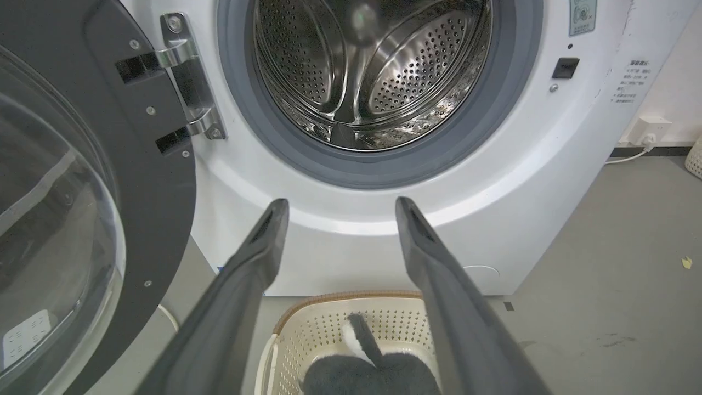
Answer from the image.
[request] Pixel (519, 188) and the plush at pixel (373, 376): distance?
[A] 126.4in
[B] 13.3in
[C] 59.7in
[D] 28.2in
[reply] B
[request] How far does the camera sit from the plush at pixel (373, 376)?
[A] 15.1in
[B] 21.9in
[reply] A
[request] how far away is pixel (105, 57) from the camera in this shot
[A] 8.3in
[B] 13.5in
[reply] A
